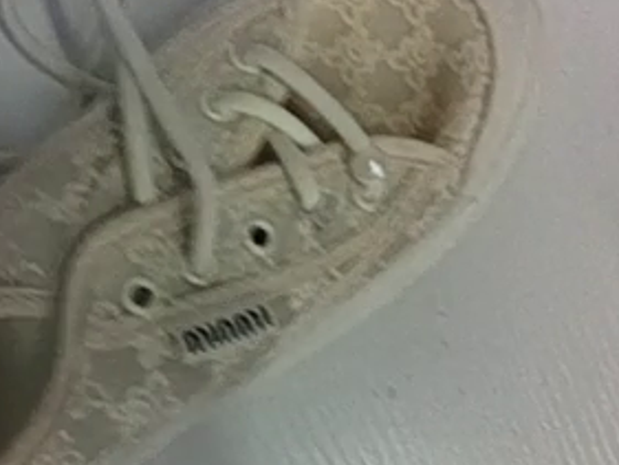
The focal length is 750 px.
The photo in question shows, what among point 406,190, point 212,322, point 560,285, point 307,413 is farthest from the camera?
point 560,285

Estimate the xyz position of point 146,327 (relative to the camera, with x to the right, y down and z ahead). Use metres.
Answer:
(-0.036, 0.021, 0.161)

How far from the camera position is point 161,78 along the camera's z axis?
0.176 metres

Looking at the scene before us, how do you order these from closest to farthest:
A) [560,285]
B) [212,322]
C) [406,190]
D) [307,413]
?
1. [212,322]
2. [406,190]
3. [307,413]
4. [560,285]

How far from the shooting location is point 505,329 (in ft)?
0.793

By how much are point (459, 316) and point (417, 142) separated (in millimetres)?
71

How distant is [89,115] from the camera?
0.175 metres

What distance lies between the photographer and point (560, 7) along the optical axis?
0.876 feet

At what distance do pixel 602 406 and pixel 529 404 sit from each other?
29 mm

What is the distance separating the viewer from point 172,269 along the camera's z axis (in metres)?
0.165

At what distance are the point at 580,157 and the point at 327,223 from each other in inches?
4.79

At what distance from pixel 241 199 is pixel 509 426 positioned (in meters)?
0.125

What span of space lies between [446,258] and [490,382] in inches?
1.69

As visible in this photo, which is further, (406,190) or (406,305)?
(406,305)

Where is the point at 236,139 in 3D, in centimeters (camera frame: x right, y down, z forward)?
(-1.7, -2.2, 17.8)

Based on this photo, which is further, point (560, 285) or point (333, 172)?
point (560, 285)

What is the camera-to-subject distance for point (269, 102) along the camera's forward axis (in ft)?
0.594

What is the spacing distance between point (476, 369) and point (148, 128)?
0.435 feet

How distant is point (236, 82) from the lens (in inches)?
7.13

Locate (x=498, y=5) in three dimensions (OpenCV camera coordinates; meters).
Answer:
(0.053, -0.063, 0.199)

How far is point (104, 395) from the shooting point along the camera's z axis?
155 mm

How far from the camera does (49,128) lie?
0.747ft
